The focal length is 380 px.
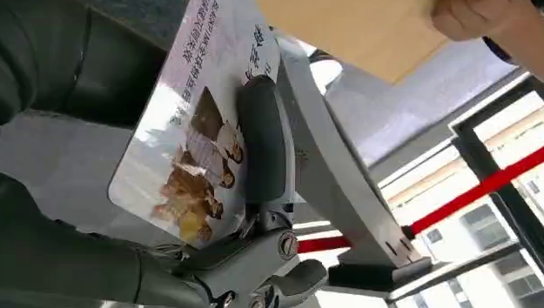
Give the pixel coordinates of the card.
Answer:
[195,110]

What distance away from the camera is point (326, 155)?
129.2 cm

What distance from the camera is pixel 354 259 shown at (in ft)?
3.782

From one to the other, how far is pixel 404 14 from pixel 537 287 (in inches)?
123.07

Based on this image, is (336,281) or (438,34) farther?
(336,281)

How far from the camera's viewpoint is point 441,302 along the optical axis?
314.9 centimetres

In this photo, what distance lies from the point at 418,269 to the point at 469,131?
2.434 metres

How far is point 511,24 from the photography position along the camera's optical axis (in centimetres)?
46.1

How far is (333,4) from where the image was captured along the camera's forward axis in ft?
1.307

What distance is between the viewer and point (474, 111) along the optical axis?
10.133 feet

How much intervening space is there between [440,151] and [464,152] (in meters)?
0.200

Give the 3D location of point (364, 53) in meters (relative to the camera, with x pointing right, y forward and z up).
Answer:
(0.119, 0.497, 0.130)

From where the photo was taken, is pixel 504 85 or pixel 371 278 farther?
pixel 504 85

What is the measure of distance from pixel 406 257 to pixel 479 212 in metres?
2.322

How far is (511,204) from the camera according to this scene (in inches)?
112.12

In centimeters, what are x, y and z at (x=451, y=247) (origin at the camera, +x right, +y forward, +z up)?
(151.3, 317.7, -79.3)

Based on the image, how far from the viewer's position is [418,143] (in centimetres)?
328.2

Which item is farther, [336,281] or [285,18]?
[336,281]
